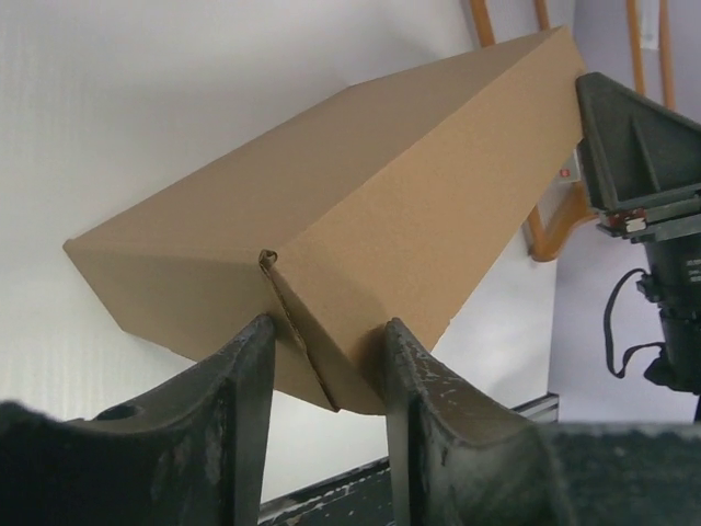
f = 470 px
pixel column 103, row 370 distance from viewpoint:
26.8 cm
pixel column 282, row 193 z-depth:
17.5 cm
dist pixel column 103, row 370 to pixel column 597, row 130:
31.3 cm
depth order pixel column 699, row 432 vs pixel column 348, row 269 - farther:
Pixel column 348, row 269
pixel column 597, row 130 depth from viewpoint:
26.7 cm
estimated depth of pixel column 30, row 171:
23.6 cm
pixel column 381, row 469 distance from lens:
45.4 cm
